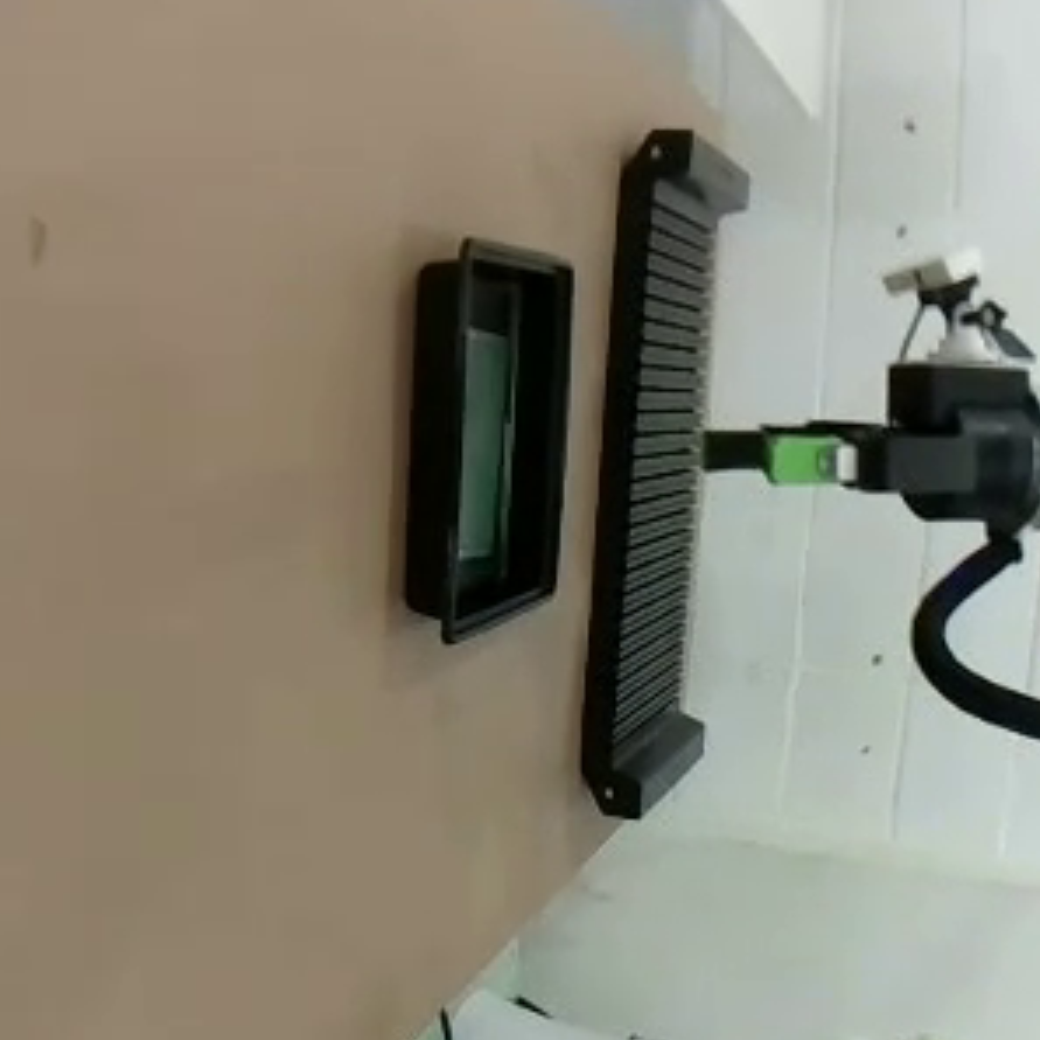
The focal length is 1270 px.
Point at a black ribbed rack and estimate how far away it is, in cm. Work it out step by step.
Location: (684, 183)
Edges: (632, 817), (688, 133)
Size in pixels = √((688 - 632)² + (817 - 133)²) = 686 px
True size ≈ 46.6 cm
Distance from the camera = focal length × true size / size in pixels = 1270 × 46.6 / 686 = 86.3 cm
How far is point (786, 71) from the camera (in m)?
1.25
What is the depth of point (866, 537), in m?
1.98
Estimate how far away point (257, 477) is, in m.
0.46
